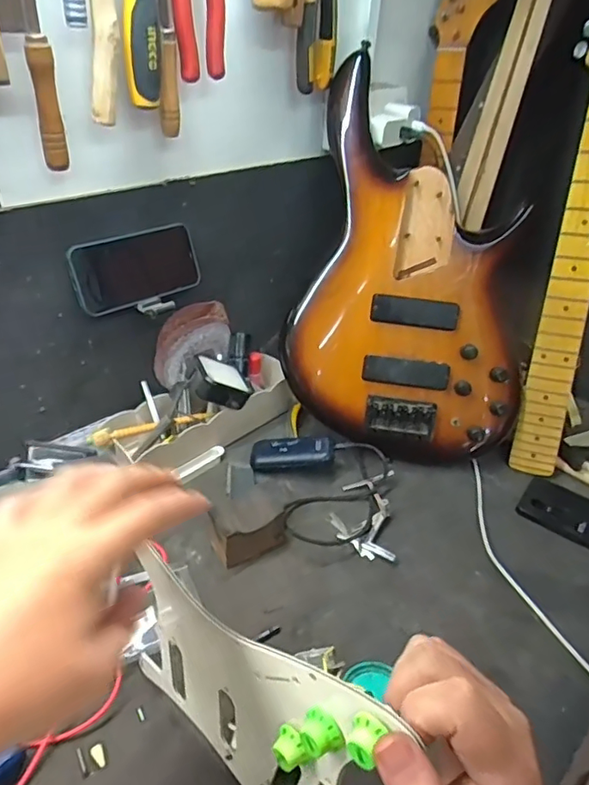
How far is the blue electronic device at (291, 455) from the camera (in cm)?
70.7
